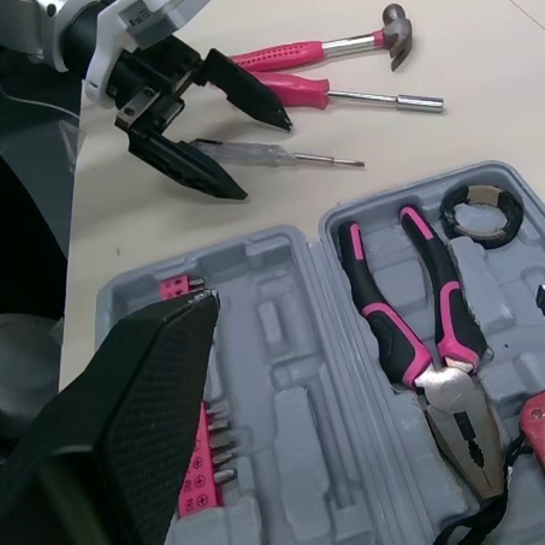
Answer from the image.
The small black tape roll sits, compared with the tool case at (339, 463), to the right in the photo.
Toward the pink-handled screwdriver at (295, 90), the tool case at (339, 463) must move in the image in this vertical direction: up.
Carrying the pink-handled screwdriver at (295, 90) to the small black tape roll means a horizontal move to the right in the frame.
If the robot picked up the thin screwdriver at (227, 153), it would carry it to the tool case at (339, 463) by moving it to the right in the frame.
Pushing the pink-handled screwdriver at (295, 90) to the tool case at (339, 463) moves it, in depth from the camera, closer
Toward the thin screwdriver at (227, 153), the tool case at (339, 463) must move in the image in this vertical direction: up.
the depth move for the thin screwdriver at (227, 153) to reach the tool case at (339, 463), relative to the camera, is closer
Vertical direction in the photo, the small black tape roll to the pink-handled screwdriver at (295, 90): up.
